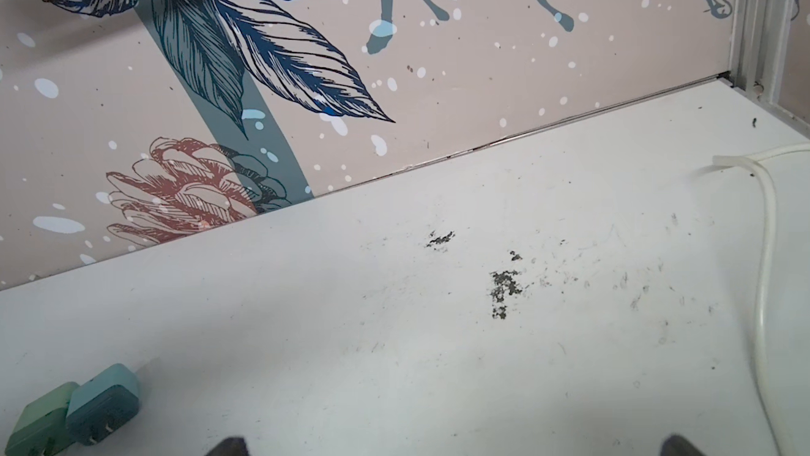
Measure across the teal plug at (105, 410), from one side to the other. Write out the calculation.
Actual span ≈ 4.5 cm
Edges: (86, 383), (117, 428)
Apparent span = √((117 - 86)² + (428 - 383)²) = 55 px
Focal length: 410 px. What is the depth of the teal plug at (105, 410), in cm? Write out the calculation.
Depth = focal length · actual span / apparent span = 410 · 4.5 / 55 = 33.5 cm
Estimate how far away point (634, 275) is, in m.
0.301
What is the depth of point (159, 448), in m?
0.307
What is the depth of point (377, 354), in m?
0.314
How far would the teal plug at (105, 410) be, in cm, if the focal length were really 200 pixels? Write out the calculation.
Depth = focal length · actual span / apparent span = 200 · 4.5 / 55 = 16.4 cm
